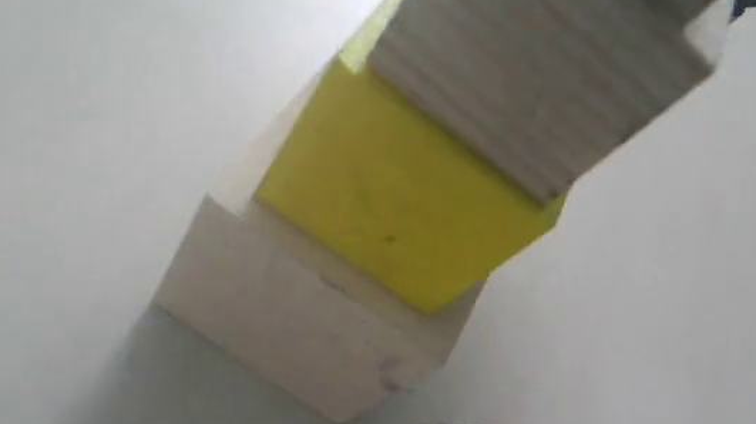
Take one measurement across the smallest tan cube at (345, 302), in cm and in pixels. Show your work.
Physical size ≈ 7.7 cm
Edge pixels: (220, 187), (423, 374)
Size in pixels = √((423 - 220)² + (374 - 187)²) = 276 px
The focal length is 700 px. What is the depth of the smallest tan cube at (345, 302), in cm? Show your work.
Distance from the camera = focal length × physical size / size in pixels = 700 × 7.7 / 276 = 19.5 cm
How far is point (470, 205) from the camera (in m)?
0.158
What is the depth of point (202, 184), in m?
0.270
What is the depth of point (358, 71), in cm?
14.3
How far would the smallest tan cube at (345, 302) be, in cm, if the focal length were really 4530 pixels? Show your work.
Distance from the camera = focal length × physical size / size in pixels = 4530 × 7.7 / 276 = 126.4 cm
